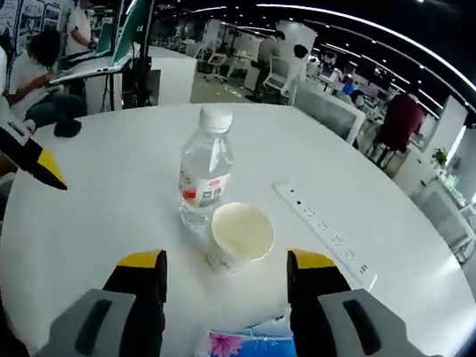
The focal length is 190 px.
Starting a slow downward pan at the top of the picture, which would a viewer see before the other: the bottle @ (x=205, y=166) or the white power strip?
The bottle

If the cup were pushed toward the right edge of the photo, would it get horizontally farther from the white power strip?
No

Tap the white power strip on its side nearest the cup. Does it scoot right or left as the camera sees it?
Right

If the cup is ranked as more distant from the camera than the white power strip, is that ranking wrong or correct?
Wrong

